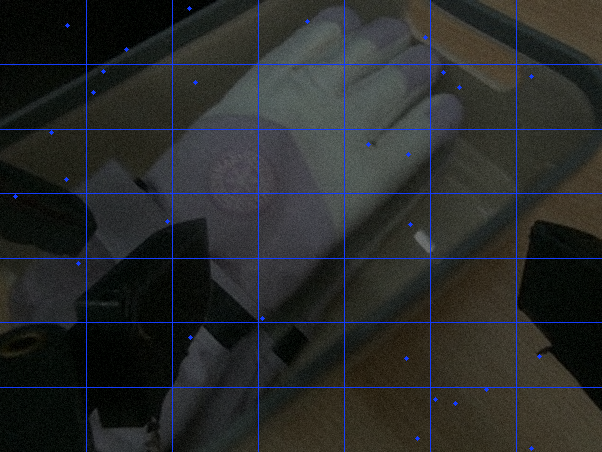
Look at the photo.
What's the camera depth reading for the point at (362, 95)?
19.6 cm
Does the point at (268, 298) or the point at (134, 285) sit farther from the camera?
the point at (268, 298)
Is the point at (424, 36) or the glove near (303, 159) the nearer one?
the glove near (303, 159)
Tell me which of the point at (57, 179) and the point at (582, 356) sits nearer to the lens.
the point at (582, 356)
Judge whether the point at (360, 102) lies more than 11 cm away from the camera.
yes
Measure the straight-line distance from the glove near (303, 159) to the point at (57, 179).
14.8 cm
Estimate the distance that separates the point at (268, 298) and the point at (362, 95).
10.5 cm
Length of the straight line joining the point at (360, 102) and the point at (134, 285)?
15.4 cm
